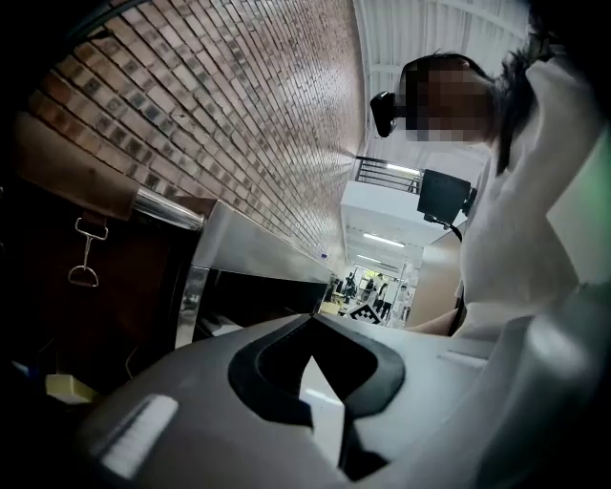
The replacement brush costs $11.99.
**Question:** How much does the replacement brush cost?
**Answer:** $11.99

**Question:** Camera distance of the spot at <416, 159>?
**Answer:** About 3.59 m

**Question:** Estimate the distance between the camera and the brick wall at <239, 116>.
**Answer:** About 0.50 m

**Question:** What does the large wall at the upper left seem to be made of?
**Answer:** It seems to be made of bricks.

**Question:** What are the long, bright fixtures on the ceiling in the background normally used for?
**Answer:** They are normally used to light up the room.

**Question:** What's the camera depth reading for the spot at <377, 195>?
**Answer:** About 2.57 m

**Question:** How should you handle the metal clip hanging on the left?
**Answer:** Grip it gently by its metal loop and avoid yanking on whatever it is attached to.

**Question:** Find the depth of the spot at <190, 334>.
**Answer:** About 0.14 m

